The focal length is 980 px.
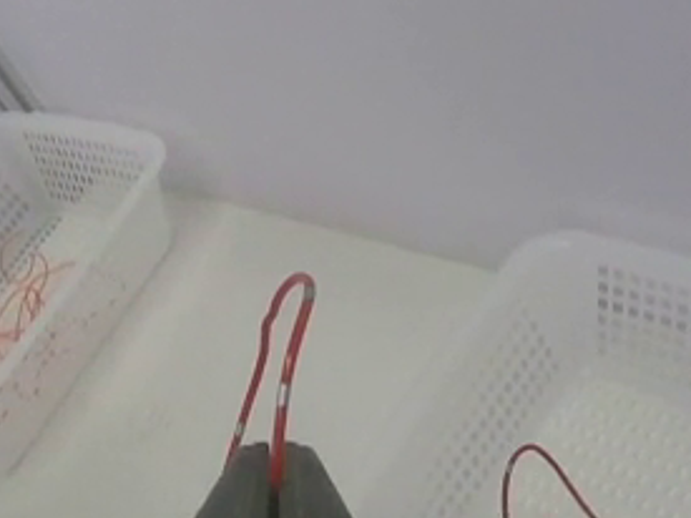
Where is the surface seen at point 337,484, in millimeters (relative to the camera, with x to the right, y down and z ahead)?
(-5, 165, 705)

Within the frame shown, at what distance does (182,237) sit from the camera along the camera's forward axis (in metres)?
0.93

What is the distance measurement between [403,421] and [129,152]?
42.2 cm

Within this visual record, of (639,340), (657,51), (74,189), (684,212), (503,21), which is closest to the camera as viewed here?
(657,51)

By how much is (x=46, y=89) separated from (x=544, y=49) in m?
0.56

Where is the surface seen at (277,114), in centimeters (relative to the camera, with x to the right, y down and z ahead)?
(-5.3, -11.1, 76.6)

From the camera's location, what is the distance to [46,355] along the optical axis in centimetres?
78.5

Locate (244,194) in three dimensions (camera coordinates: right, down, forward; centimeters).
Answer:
(-9.4, -5.9, 90.4)

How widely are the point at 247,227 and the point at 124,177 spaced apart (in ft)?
0.43

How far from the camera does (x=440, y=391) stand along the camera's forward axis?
0.61 m

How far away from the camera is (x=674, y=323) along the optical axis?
2.065 feet

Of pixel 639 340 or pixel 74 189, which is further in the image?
pixel 74 189

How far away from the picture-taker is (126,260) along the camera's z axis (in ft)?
2.79

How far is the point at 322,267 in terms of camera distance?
2.796 feet

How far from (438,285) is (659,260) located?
0.727 feet

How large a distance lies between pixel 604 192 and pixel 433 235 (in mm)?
181

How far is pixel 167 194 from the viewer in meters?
0.98

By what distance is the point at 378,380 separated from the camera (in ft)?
2.48

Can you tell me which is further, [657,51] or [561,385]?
[561,385]

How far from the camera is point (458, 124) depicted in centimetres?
65.5

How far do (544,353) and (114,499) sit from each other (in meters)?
0.36

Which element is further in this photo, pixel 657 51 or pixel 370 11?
pixel 370 11

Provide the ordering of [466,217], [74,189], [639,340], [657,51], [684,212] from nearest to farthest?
[657,51] < [684,212] < [639,340] < [466,217] < [74,189]
